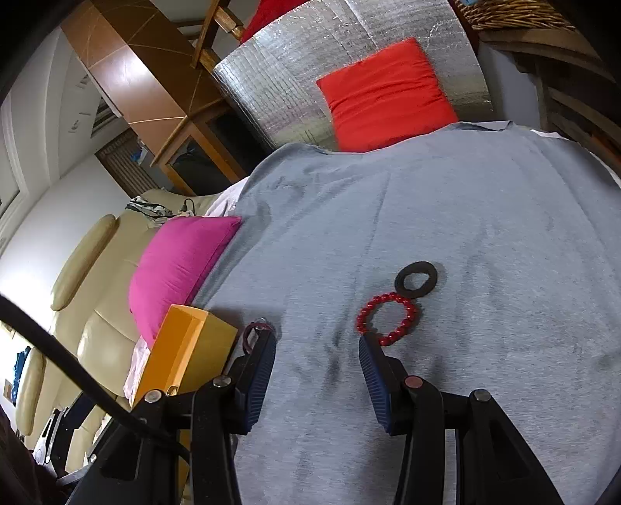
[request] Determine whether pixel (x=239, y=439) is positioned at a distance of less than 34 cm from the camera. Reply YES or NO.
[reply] YES
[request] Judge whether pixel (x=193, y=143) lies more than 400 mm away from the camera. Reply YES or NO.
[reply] YES
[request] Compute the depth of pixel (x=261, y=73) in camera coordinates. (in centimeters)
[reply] 69.5 cm
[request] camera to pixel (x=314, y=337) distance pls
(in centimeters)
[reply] 28.2 cm
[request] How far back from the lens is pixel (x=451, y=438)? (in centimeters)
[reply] 13.5 cm
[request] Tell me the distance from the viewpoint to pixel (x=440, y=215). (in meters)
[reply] 0.289 m
